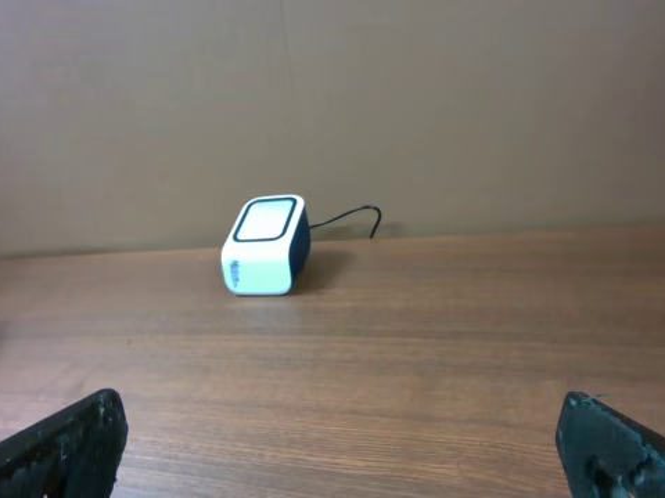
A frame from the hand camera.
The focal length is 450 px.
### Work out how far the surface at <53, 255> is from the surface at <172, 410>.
Around 59.7 centimeters

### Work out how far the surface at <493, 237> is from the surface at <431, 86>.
Around 20.9 centimeters

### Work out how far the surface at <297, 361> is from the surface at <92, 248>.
Around 56.2 centimeters

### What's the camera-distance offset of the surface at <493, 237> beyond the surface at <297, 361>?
Around 16.1 centimeters

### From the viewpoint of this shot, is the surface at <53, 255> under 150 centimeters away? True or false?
True

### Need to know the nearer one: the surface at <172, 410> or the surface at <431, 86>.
The surface at <172, 410>

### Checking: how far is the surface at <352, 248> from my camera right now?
Around 62.6 centimeters

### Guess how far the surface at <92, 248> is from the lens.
Around 80.7 centimeters

